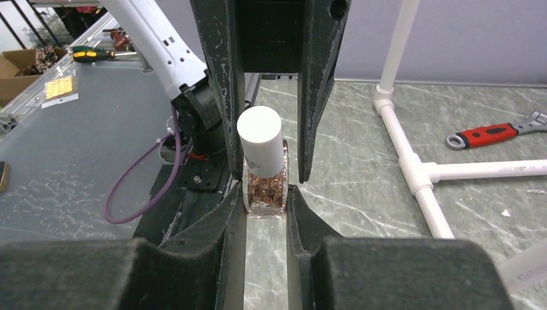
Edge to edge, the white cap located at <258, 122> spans 1.4 cm.
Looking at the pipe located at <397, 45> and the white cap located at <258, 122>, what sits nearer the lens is the white cap.
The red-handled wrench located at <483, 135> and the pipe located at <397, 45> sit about 22.9 cm from each other.
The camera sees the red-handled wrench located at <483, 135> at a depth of 50.5 cm.
